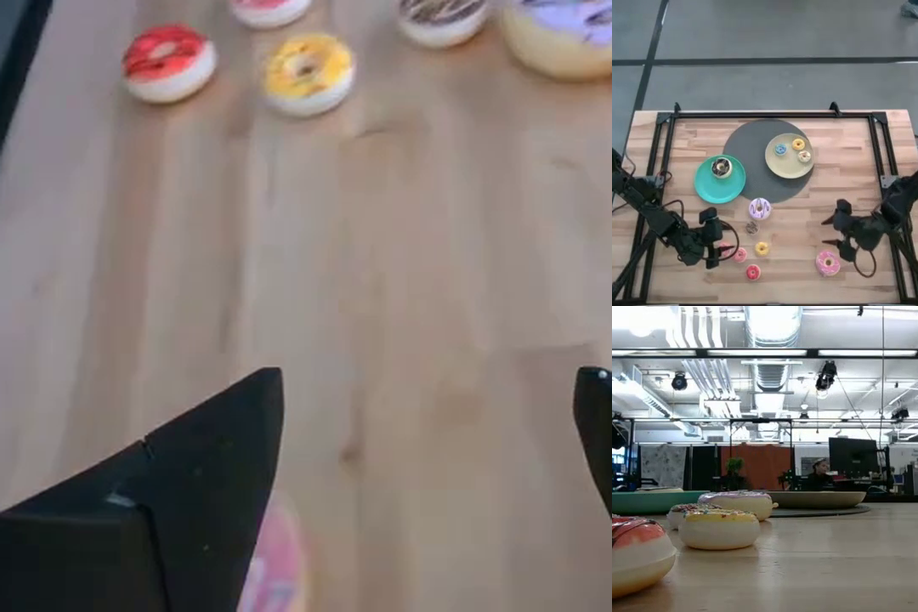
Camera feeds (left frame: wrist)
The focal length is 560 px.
Input: Is the large pink donut at <280, 562> positioned to the left or right of the gripper in this frame?
Output: left
Input: How far should I advance the hand so its fingertips are level with the large pink donut at <280, 562>?
Output: 4.4 cm
